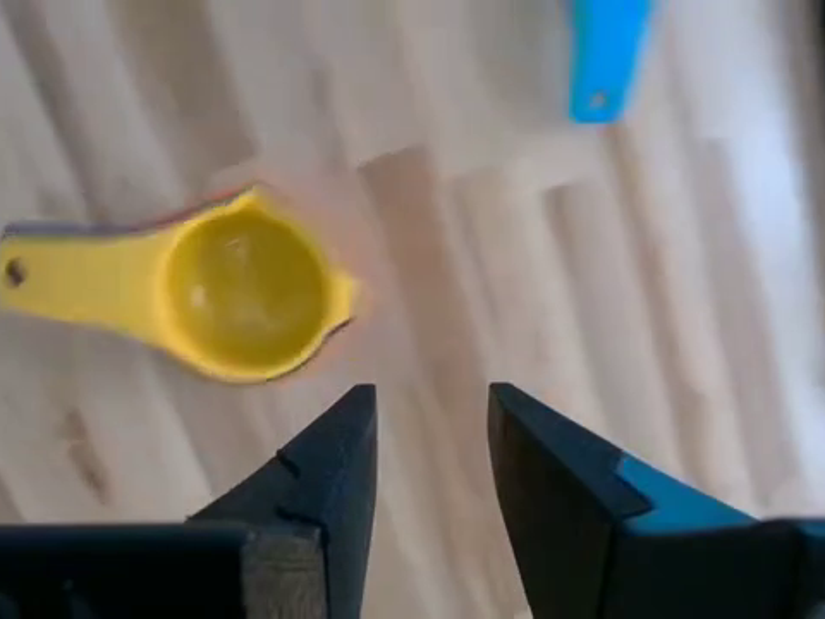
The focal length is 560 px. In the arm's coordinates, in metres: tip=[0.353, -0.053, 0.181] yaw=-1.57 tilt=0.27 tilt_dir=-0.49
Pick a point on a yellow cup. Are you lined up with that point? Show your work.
Yellow cup: at (217, 284)
Going straight down, the gripper lands at: (360, 301)
Gap right in the picture ≈ -0.069 m
Gap up in the picture ≈ 0.012 m
Picture right, in the arm's axes = (cos(yaw), sin(yaw)) = (cos(-1.57), sin(-1.57)) = (0.001, -1.000)
Picture up, in the arm's axes = (-sin(yaw), cos(yaw)) = (1.000, 0.001)
Move = gap right × picture right + gap up × picture up = -0.069 × (0.001, -1.000) + 0.012 × (1.000, 0.001) = (0.012, 0.069) m
Target = tip + move = (0.353, -0.053) + (0.012, 0.069) = (0.365, 0.016) m
Distance to move = √(0.012² + 0.069²) = 0.070 m
Lined up (within 0.02 m)? 0.070 ≥ 0.02, so no
